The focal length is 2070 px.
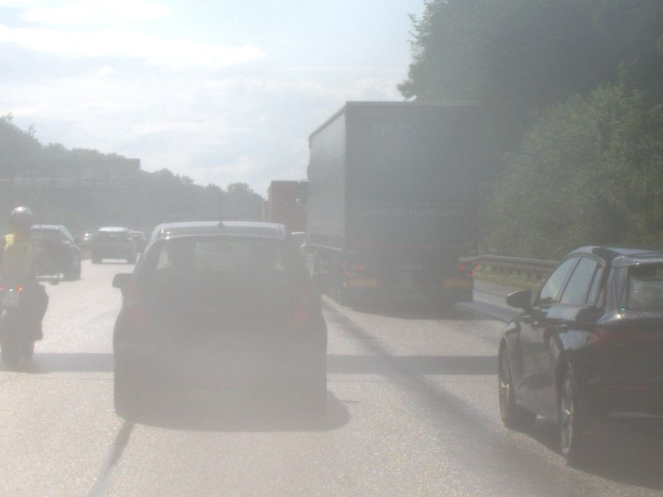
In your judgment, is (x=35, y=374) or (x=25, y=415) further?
(x=35, y=374)

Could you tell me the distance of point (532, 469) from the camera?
13414mm

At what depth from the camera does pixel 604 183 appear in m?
64.1

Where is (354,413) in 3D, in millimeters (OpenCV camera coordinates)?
(191, 1364, 17174)

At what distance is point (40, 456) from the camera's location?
45.6 feet

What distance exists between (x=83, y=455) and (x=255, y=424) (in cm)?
258

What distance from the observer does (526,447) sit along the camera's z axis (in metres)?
14.7

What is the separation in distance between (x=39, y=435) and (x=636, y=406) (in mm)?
4763

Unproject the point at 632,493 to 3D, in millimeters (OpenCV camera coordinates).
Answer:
(1805, 1463, 12488)

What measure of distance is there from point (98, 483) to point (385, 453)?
8.26 ft

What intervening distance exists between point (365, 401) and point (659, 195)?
139 ft

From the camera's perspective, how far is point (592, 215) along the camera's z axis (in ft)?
208

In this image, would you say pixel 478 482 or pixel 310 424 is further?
pixel 310 424

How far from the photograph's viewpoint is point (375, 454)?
46.3 ft

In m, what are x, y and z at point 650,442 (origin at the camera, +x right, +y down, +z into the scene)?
(1.94, 1.17, 12.63)

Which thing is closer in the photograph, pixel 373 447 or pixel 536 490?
pixel 536 490

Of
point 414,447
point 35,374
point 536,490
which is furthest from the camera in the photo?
point 35,374

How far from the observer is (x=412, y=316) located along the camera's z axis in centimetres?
3944

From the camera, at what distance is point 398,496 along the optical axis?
1188cm

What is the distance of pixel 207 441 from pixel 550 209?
190 ft

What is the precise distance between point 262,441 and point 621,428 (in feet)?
11.3

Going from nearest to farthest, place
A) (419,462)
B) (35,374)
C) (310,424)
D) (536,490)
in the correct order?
(536,490)
(419,462)
(310,424)
(35,374)

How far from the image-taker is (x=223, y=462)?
44.7ft
